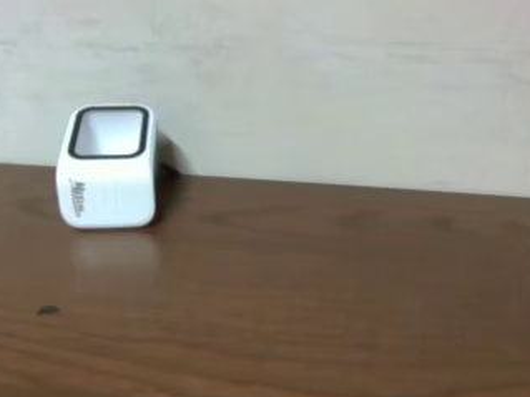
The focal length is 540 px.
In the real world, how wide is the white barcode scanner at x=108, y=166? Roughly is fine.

Around 9cm, I'd say.

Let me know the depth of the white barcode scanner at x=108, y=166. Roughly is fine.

It's 48cm away.

